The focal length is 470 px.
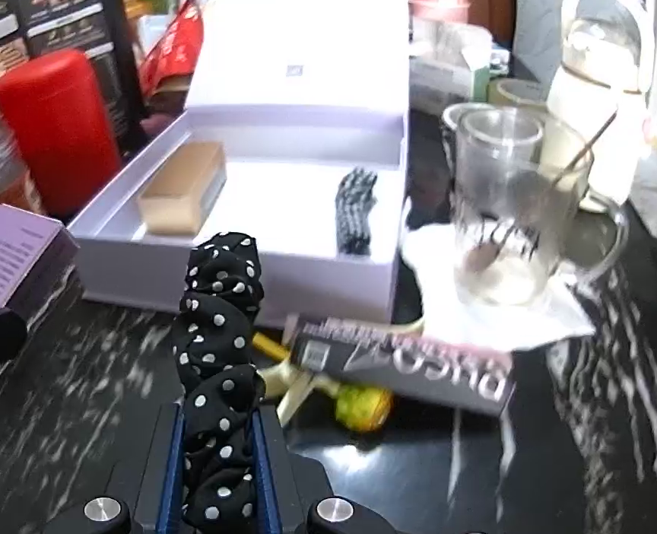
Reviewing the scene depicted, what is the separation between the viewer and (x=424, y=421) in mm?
237

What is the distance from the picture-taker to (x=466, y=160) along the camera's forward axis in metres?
0.25

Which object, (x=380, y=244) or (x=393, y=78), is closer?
(x=380, y=244)

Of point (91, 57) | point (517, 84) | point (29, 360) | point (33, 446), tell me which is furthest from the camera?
point (517, 84)

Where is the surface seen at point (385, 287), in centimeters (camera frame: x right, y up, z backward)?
(3.1, -1.1, -25.6)

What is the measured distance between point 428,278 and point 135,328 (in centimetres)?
20.1

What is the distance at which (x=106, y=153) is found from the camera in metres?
0.41

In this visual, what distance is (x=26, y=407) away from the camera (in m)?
0.24

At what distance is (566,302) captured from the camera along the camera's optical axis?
30.1 centimetres

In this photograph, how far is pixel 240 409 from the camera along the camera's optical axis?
0.11 m

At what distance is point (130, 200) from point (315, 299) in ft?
0.63

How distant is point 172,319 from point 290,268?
97mm

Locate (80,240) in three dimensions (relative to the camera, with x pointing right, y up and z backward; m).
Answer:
(-0.163, 0.019, -0.279)

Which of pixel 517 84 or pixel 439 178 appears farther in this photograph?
pixel 517 84

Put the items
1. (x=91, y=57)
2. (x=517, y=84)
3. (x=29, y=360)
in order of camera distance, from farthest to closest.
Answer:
1. (x=517, y=84)
2. (x=91, y=57)
3. (x=29, y=360)

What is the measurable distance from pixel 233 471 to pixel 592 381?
0.24 m

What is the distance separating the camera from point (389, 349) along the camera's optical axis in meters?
0.22

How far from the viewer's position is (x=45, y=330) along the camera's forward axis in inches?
11.40

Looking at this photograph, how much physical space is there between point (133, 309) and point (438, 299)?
0.21 m

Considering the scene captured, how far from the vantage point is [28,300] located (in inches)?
5.38

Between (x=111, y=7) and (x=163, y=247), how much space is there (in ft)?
1.12

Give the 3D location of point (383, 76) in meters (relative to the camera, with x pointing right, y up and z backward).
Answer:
(0.059, 0.179, -0.420)

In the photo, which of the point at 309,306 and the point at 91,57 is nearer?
the point at 309,306
